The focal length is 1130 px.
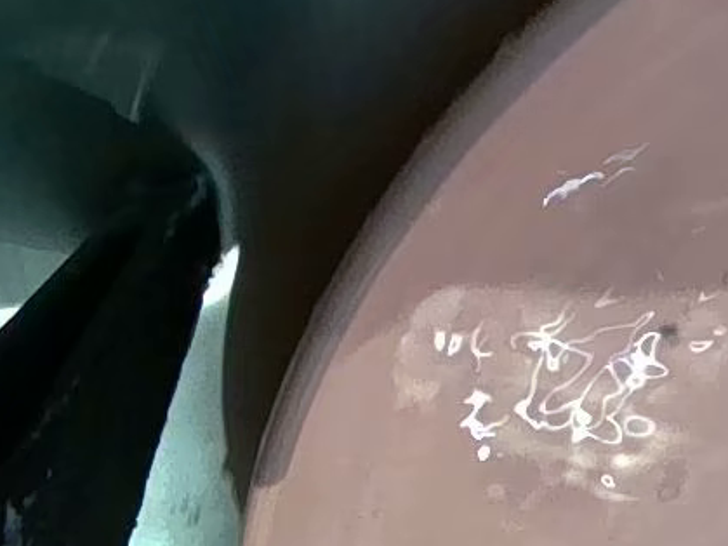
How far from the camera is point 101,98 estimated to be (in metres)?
0.12

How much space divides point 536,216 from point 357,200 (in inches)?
0.81

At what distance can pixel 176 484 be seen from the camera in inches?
5.68

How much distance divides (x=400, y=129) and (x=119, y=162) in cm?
3.0

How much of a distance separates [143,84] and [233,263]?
0.076ft

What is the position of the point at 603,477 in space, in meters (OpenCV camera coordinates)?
(0.033, 0.027, 0.148)

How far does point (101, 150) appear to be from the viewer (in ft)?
0.39

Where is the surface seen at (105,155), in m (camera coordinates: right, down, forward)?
(-0.026, -0.012, 0.120)

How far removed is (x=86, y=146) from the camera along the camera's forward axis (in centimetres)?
11.9

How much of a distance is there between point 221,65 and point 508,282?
0.04 metres

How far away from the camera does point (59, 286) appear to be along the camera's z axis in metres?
0.10

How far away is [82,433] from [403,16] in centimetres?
5.5

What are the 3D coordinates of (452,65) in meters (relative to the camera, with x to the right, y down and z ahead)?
(0.010, -0.023, 0.125)

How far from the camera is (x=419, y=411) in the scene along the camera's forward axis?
0.436ft

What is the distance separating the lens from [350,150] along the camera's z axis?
12.7cm

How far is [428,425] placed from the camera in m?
0.13

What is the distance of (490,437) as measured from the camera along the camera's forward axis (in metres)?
0.14
